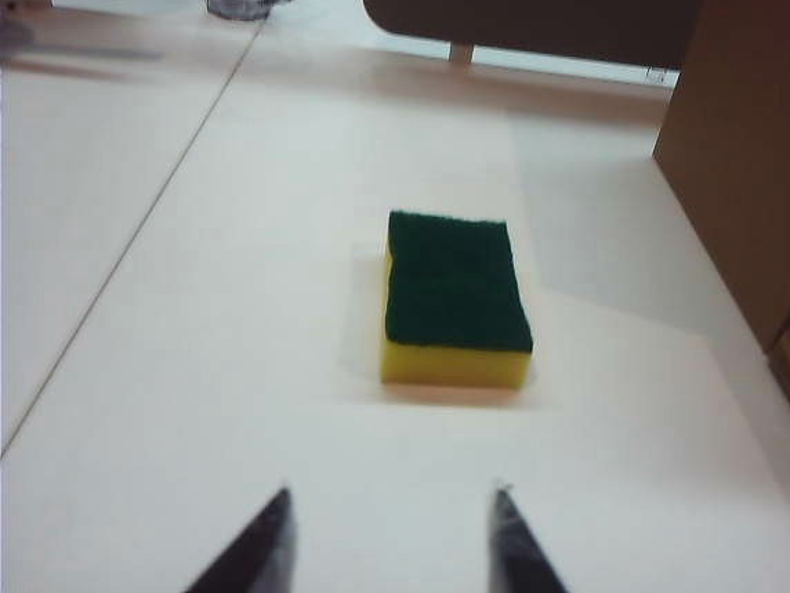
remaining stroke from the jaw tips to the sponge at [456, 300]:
196 mm
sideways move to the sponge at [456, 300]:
right 9 mm
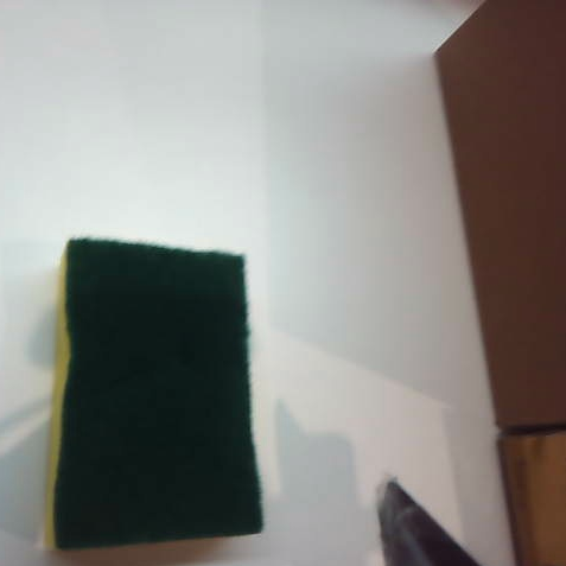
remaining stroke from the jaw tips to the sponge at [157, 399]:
79 mm
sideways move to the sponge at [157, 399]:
left 14 mm
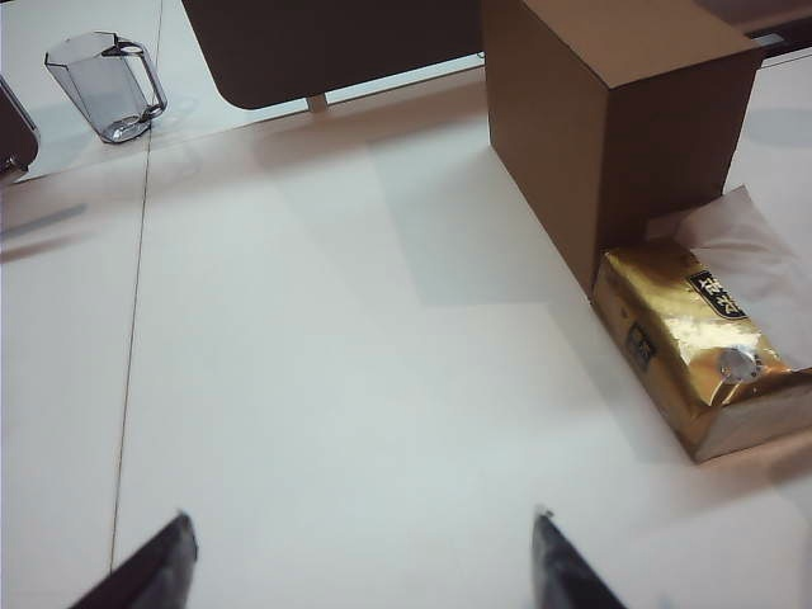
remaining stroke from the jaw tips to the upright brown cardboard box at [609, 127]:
272 mm
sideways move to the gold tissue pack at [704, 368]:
right 166 mm
